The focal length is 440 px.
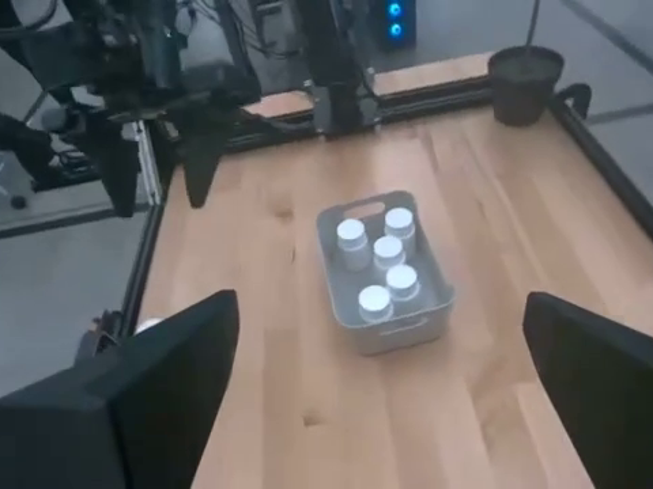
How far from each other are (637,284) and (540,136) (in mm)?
319

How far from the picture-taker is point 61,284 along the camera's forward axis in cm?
191.8

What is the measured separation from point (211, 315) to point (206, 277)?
60.2 centimetres

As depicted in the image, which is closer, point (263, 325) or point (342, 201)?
point (263, 325)

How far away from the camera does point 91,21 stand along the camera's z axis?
29.0 centimetres

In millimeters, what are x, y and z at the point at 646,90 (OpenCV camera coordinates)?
(1626, -783, 2164)

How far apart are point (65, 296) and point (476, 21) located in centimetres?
286.5

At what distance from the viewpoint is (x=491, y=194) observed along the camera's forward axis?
2.224ft

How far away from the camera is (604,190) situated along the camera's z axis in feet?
2.109

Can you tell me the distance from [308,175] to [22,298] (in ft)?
5.642

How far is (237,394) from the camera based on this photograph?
1.772 ft

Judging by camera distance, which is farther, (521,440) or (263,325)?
(263,325)

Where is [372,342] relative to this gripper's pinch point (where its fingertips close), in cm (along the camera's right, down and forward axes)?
(3.9, 9.5, 40.0)

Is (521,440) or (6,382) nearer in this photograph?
(521,440)

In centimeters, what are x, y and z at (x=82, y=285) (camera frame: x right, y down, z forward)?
(-103.0, 17.5, 189.1)

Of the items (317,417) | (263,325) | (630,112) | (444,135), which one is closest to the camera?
(317,417)

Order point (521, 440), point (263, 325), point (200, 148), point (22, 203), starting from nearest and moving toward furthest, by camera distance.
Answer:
point (200, 148) → point (521, 440) → point (263, 325) → point (22, 203)

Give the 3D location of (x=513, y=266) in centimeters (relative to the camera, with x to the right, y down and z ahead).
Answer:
(25.2, 3.0, 58.5)

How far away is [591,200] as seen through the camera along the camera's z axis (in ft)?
2.086

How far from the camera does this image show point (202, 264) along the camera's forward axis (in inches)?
27.32

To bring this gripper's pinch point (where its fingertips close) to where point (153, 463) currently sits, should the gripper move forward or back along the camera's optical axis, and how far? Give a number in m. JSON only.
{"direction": "back", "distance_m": 0.037}

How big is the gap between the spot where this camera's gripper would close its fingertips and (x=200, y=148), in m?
0.278

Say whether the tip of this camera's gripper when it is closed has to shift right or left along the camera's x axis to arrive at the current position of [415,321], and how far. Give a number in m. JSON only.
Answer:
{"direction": "right", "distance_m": 0.086}

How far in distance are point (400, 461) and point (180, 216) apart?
537 millimetres

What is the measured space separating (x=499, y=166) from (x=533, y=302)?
26.49 inches

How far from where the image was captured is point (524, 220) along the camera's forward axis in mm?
634

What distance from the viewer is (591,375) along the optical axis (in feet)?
0.261
